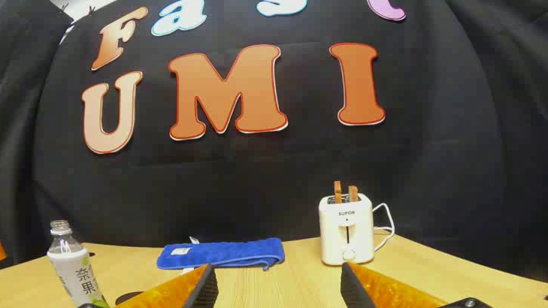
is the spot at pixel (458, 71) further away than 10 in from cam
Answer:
yes
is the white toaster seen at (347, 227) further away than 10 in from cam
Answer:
yes
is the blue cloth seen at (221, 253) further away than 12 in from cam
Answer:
yes
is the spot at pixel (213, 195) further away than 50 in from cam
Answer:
no
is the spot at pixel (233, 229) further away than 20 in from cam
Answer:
yes
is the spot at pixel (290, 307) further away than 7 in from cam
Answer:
yes
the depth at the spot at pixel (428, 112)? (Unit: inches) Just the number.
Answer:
27.2
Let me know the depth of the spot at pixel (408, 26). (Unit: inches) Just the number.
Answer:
27.1
